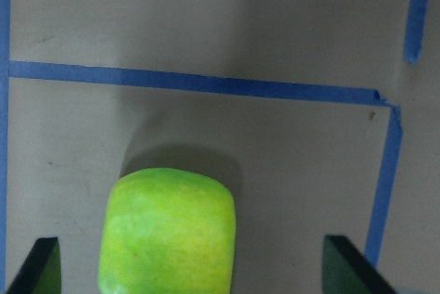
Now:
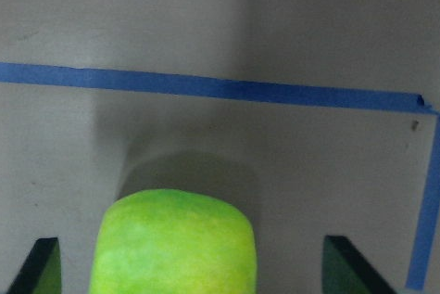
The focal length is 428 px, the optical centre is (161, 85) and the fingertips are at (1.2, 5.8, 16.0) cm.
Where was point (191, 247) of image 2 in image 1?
[183, 211]
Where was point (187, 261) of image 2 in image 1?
[180, 222]
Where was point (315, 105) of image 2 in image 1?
[288, 98]
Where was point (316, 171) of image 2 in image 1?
[288, 154]
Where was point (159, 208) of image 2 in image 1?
[158, 182]
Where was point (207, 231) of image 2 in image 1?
[195, 199]
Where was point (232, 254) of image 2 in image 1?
[215, 217]
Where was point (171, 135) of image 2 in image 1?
[167, 125]
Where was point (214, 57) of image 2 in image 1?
[205, 57]
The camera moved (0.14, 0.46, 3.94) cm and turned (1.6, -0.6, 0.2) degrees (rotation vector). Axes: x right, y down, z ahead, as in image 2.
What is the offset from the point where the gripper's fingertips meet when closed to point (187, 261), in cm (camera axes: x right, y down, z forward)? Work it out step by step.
In image 1: (180, 222)
Lens distortion: small
With the camera's turn undone = (180, 222) rotated by (-1.6, 0.6, -0.2) degrees = (185, 235)
Disparity in y = 235 - 261 = -26 px
Pixels from centre = 235 - 85 = 150 px
Depth = (focal length * move down - pixels from centre * move ahead) / disparity = (428 * 0.46 - 150 * 3.94) / (-26) = (196.88 - 591) / (-26) = -394.12 / (-26) = 15.2 cm
Right of the camera = (x - centre x) * depth / focal length = (187 - 161) * 15.2 / 428 = 0.9 cm
Down from the camera = (y - centre y) * depth / focal length = (261 - 85) * 15.2 / 428 = 6.3 cm
Offset = (right, down, depth) - fingertips = (0.9, 6.3, 15.2) - (1.2, 5.8, 16.0) = (-0.3, 0.5, -0.8) cm
Is that point where the fingertips would close? yes
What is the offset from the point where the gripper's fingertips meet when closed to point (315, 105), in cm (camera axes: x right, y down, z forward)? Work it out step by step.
In image 1: (288, 98)
Lens distortion: small
With the camera's turn undone = (288, 98) rotated by (-1.6, 0.6, -0.2) degrees = (293, 110)
Disparity in x = 293 - 315 = -22 px
Pixels from centre = 293 - 161 = 132 px
Depth = (focal length * move right - pixels from centre * move ahead) / disparity = (428 * 0.14 - 132 * 3.94) / (-22) = (59.92 - 520.08) / (-22) = -460.16 / (-22) = 20.9 cm
Right of the camera = (x - centre x) * depth / focal length = (315 - 161) * 20.9 / 428 = 7.5 cm
Down from the camera = (y - centre y) * depth / focal length = (105 - 85) * 20.9 / 428 = 1.0 cm
Offset = (right, down, depth) - fingertips = (7.5, 1.0, 20.9) - (1.2, 5.8, 16.0) = (6.3, -4.8, 4.9) cm
Is that point where the fingertips would close? no
